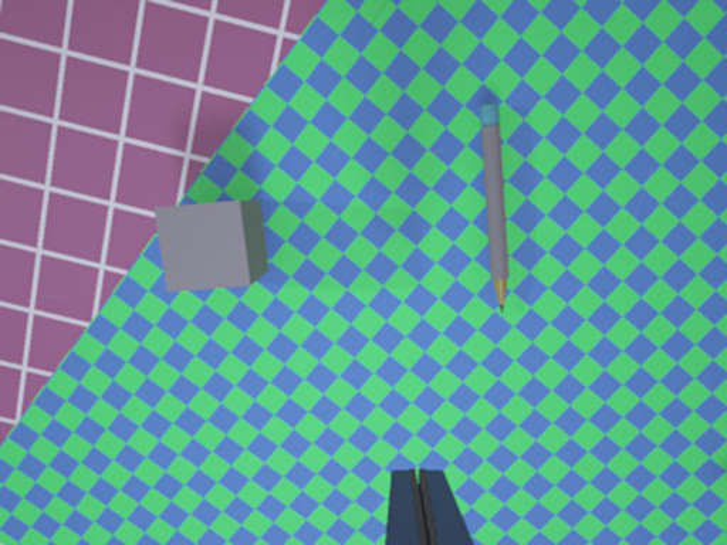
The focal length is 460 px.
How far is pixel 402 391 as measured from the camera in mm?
235

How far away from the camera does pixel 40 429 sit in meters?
0.24

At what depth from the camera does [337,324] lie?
229 mm

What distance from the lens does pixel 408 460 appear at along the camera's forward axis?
0.794 ft

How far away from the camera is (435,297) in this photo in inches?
8.91

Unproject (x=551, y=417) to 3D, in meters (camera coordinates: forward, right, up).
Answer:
(0.237, 0.098, -0.076)

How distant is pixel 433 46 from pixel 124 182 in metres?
0.16

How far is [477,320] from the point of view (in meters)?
0.23

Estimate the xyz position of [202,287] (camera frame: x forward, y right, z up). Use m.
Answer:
(0.191, -0.067, -0.006)

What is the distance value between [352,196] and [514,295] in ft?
0.31

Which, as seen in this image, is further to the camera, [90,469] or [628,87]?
[90,469]

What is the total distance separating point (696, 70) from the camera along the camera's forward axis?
0.21 meters

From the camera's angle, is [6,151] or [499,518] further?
[499,518]

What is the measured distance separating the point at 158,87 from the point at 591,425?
27.1 cm

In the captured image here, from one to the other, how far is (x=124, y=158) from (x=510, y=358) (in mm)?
213

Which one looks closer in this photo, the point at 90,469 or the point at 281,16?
the point at 281,16

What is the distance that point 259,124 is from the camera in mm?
213
